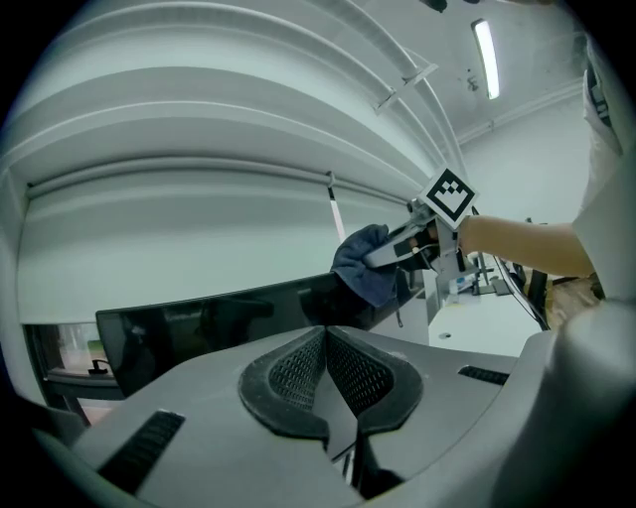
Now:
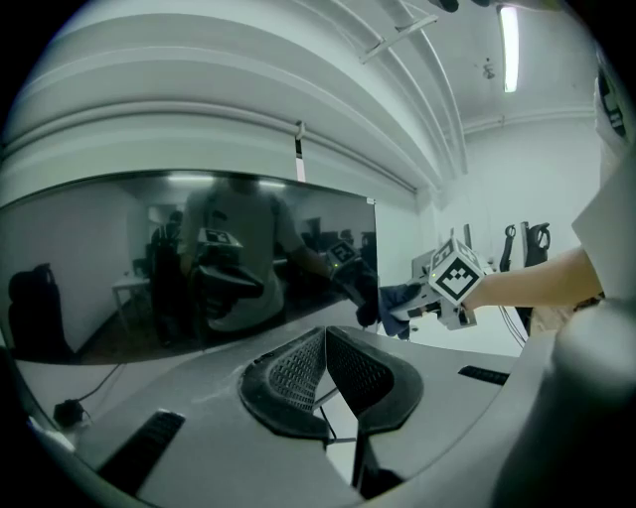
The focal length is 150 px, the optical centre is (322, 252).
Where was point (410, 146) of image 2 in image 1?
[416, 172]
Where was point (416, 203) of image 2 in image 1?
hidden
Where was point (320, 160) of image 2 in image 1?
[352, 203]
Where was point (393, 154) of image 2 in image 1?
[404, 185]
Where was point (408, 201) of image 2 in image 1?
hidden
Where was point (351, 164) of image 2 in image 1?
[371, 200]
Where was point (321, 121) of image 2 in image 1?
[347, 170]
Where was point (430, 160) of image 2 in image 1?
hidden
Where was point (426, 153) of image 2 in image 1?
[430, 174]
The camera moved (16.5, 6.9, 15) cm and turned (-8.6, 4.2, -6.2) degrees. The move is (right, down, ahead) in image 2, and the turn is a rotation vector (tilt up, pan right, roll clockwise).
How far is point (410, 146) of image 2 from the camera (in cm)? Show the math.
Same point in image 1: (416, 172)
Lens distortion: too large to triangulate
Estimated depth: about 111.6 cm
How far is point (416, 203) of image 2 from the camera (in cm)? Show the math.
Same point in image 1: hidden, so can't triangulate
Estimated depth: about 179.4 cm
